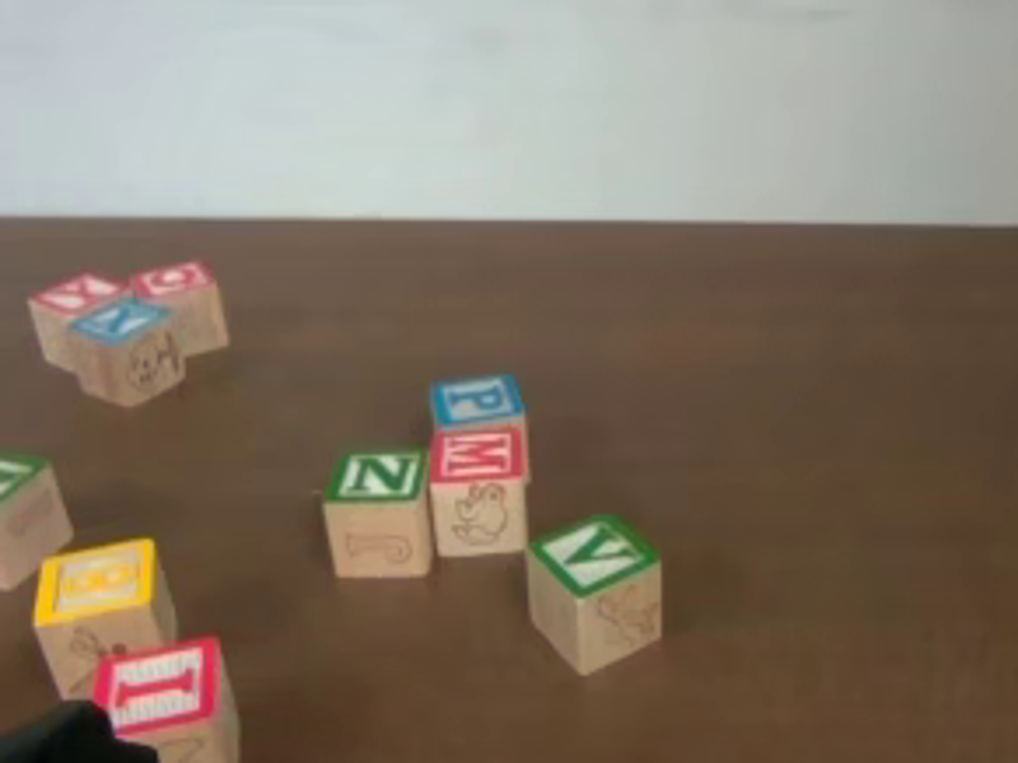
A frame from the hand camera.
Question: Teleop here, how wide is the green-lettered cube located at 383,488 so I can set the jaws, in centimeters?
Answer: 3.2 centimeters or so.

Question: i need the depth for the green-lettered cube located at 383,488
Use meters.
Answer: Roughly 0.363 meters.

